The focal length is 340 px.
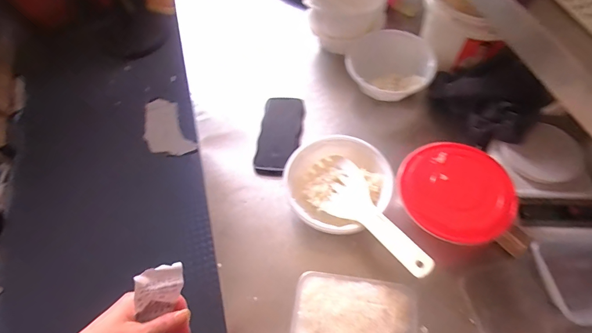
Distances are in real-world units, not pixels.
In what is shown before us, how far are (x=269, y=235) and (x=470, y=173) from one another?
32.2cm

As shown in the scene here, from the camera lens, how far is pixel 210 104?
729 millimetres

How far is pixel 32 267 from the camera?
1.412 metres

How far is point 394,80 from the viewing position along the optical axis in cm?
66.4

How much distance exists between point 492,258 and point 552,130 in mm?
230

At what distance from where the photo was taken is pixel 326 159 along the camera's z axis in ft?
1.894

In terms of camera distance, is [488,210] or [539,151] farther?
[539,151]

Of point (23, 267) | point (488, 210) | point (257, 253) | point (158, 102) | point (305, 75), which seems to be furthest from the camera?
point (158, 102)

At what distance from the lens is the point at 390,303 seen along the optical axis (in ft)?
1.480

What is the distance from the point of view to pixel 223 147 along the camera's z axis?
0.651m

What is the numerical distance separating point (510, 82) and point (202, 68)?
64.1 centimetres

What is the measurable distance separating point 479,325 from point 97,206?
5.353ft

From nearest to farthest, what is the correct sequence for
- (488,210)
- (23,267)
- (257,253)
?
(488,210) < (257,253) < (23,267)

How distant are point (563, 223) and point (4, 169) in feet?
6.425

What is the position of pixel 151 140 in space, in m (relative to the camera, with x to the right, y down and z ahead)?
(-0.666, -0.119, 1.559)

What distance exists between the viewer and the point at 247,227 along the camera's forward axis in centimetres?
55.7

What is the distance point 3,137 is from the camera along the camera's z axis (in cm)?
153.7

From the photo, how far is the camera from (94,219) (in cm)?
157.5

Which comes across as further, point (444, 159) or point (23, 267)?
point (23, 267)

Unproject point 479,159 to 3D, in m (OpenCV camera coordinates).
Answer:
(0.279, -0.010, 0.516)

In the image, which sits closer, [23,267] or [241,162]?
[241,162]

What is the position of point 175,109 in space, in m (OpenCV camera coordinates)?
(-0.607, -0.284, 1.699)

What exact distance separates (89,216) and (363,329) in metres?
1.523
